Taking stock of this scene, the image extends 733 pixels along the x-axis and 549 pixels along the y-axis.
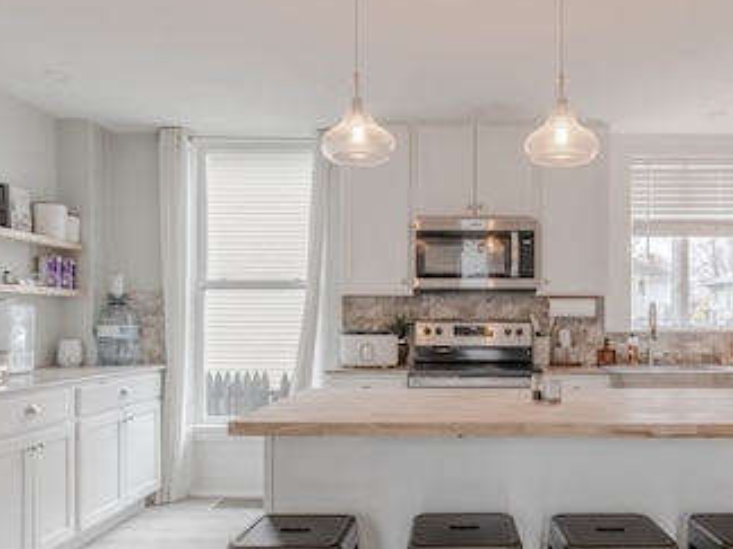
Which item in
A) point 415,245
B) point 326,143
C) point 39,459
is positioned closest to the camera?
point 326,143

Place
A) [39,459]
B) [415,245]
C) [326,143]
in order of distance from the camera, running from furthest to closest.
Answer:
1. [415,245]
2. [39,459]
3. [326,143]

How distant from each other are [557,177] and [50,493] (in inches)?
126

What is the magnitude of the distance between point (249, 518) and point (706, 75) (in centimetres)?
353

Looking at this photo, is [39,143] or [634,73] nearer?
[634,73]

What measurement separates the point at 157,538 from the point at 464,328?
2.08 metres

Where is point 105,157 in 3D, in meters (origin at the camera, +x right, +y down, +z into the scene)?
(-1.67, -0.75, 4.82)

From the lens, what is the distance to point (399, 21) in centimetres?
290

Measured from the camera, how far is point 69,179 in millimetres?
4644

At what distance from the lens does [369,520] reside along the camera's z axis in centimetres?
201

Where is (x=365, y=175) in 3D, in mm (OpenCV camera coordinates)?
(18, -602, 4293)

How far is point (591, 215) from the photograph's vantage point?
4.13 meters

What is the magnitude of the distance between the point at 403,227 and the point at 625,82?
153 centimetres

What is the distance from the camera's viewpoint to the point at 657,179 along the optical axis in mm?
4414

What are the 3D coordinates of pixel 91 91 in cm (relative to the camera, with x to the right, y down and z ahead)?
(-145, -97, 402)

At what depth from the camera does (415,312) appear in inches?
176

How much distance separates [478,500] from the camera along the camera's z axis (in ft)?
6.47

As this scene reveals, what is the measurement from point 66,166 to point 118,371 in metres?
1.44

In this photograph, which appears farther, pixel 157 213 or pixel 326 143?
pixel 157 213

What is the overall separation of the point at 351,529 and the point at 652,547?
797mm

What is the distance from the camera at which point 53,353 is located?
4.47 meters

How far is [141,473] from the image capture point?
4217 mm

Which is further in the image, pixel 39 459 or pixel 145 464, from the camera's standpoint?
pixel 145 464
